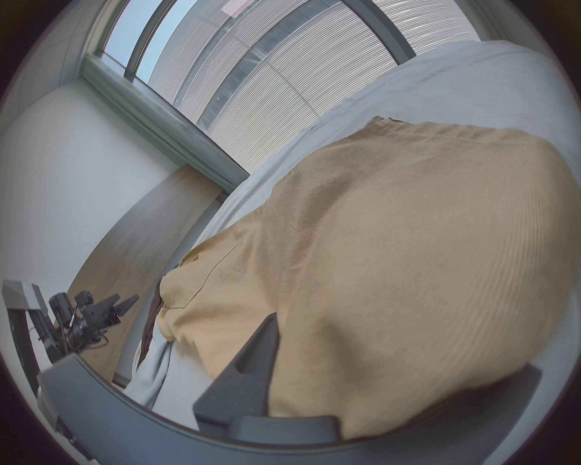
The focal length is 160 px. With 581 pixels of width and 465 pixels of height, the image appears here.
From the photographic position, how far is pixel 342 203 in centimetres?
10.8

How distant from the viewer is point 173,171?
1.060 metres

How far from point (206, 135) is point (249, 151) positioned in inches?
15.52

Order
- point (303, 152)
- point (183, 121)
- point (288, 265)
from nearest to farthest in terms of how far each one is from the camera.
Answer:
point (288, 265) → point (303, 152) → point (183, 121)

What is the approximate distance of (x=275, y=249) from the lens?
125 millimetres

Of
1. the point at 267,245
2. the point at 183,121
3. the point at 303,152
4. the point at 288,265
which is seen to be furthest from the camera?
the point at 183,121

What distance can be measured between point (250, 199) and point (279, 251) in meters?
0.353

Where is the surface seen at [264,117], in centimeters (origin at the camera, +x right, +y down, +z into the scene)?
(-17.4, -77.6, 90.9)

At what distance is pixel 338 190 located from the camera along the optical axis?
0.376 feet

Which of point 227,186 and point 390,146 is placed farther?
point 227,186

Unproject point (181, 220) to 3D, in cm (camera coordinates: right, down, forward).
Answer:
(-71.3, -7.8, 90.4)

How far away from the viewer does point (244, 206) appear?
445mm

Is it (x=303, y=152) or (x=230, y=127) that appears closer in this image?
(x=303, y=152)

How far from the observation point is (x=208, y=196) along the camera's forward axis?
3.709ft

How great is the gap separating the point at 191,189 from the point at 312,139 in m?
1.049

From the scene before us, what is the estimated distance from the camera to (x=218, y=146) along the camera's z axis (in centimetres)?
109.2

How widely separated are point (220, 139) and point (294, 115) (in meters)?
0.600

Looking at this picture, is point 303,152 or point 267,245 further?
point 303,152

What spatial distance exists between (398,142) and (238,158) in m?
1.258

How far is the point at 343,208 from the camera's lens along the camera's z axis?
10.6 cm

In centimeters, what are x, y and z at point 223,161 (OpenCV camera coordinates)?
(-50.2, -54.1, 107.1)

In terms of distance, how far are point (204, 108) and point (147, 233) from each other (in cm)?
97.2

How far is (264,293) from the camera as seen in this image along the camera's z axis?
4.38 inches
